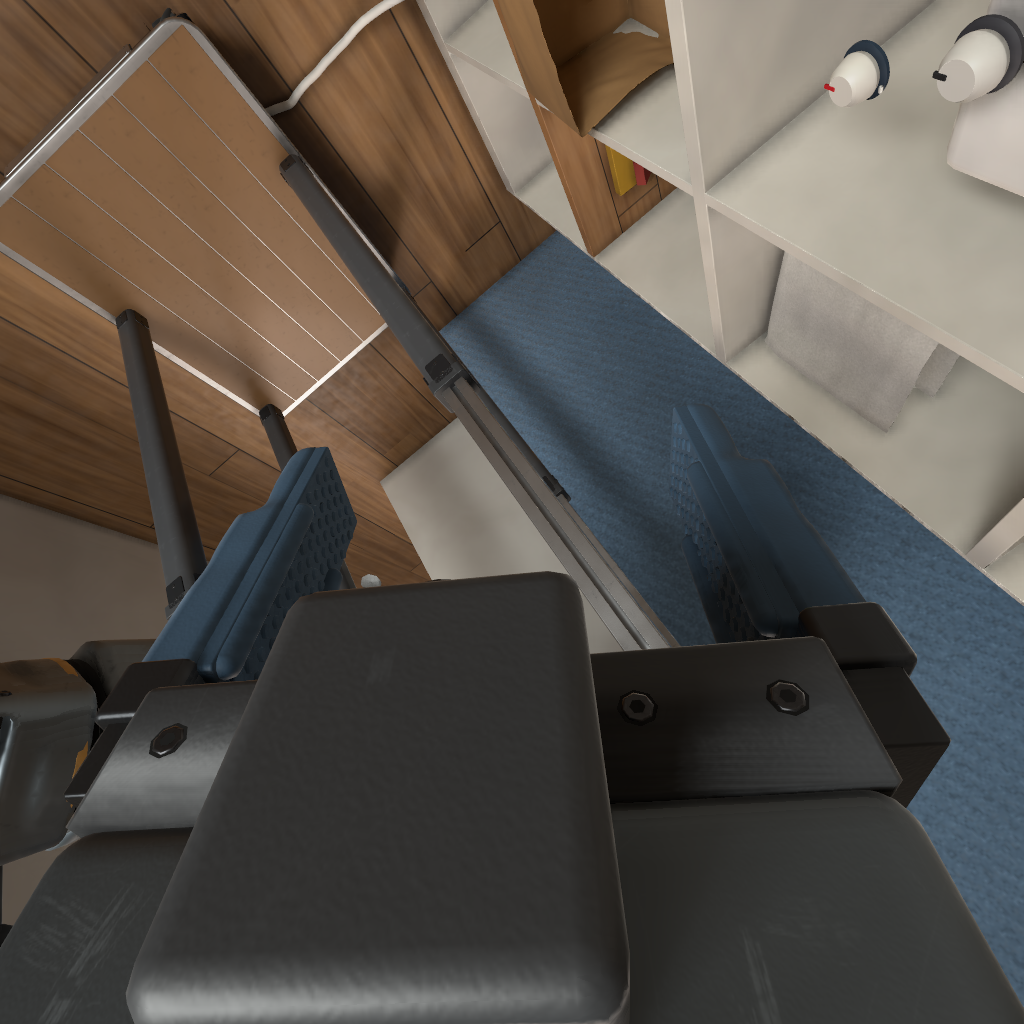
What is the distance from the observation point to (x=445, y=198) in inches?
61.26

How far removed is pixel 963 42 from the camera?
0.423 meters

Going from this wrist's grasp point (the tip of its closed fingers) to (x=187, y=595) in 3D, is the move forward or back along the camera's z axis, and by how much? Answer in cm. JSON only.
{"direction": "back", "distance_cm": 4.9}

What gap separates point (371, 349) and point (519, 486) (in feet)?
4.409

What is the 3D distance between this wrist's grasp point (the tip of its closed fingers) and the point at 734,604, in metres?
0.075

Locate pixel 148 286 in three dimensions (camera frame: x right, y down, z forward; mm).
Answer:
(-820, -508, 1227)

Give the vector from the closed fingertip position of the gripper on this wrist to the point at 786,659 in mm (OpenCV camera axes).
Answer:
(37, 31, -89)

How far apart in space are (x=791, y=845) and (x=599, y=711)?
0.075 feet

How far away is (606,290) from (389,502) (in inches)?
49.85

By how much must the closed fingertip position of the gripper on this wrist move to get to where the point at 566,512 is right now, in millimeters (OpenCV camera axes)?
(62, 13, 439)

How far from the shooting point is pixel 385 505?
2.372m

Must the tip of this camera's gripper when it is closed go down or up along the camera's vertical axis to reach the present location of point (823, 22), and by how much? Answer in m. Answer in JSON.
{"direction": "up", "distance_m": 0.590}

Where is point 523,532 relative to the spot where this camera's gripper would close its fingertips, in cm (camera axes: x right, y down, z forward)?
(4.2, 8.4, 172.6)

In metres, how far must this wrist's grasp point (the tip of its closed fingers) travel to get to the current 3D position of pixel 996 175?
0.644

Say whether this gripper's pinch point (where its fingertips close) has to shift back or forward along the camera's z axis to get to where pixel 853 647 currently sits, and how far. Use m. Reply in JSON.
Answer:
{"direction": "back", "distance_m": 0.079}

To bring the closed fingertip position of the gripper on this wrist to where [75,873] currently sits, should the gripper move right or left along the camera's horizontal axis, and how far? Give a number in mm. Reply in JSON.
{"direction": "left", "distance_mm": 45}

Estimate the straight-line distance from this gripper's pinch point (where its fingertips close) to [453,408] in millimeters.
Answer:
582

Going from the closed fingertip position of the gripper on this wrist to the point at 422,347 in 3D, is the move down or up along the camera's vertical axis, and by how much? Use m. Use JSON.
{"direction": "up", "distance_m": 0.223}

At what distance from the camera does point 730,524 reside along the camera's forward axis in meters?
0.106

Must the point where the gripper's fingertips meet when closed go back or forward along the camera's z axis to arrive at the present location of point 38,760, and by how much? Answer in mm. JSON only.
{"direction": "forward", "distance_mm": 102}
